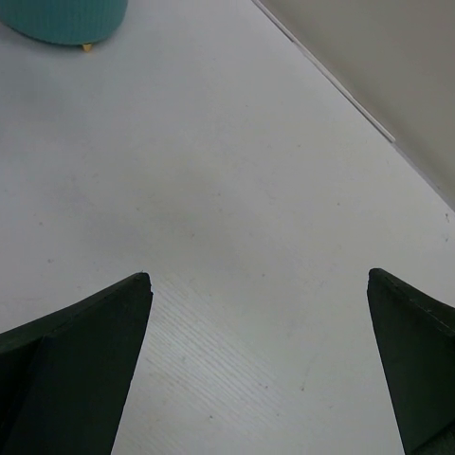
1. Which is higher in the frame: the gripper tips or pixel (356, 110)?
Pixel (356, 110).
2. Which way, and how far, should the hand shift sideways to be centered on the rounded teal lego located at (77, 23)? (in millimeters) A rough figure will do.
184 millimetres to the left.
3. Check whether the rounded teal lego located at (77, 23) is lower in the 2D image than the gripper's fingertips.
No.
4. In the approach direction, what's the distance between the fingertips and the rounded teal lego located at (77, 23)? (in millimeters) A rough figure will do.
308 millimetres.
